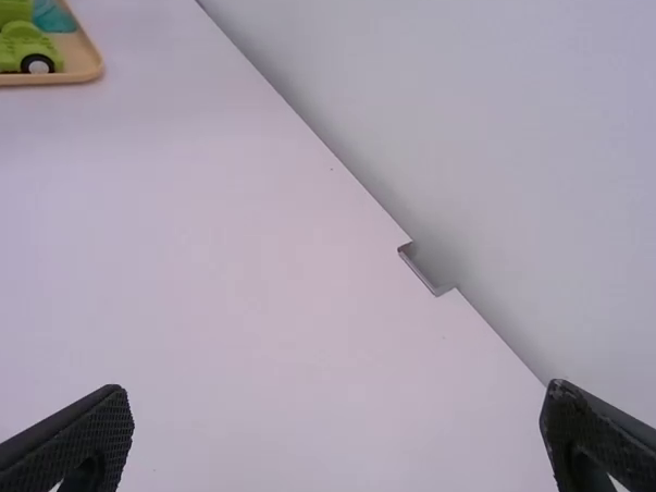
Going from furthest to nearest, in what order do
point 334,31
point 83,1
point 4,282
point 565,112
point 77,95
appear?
point 83,1 → point 334,31 → point 77,95 → point 565,112 → point 4,282

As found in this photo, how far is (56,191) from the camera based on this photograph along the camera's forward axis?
355mm

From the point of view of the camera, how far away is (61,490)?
81 mm

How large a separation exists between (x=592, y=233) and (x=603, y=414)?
315 millimetres

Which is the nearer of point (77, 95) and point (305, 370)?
point (305, 370)

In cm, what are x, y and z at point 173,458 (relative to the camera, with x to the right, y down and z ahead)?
(-9.4, 12.9, 25.6)

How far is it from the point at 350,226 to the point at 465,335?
0.508 feet

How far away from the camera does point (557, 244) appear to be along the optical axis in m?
0.364

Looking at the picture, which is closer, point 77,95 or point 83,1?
point 77,95

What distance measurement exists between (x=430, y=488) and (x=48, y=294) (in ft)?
0.981

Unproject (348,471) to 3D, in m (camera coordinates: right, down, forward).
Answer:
(0.014, 0.151, 0.283)

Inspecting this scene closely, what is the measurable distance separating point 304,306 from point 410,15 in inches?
11.83

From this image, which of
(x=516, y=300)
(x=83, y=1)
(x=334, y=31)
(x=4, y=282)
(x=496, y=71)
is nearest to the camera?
(x=4, y=282)

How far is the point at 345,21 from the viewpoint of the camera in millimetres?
484

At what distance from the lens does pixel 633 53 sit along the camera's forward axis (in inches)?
11.40

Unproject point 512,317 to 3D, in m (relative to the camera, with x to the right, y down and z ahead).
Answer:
(0.181, 0.070, 0.415)

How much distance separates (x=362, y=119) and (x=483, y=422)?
34.3 cm

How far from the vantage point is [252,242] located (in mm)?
388

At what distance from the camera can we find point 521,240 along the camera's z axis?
38.8 cm

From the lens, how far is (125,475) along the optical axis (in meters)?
0.243

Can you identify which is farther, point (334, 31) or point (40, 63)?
point (334, 31)

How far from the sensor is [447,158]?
427 millimetres

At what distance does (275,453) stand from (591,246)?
29.0 centimetres
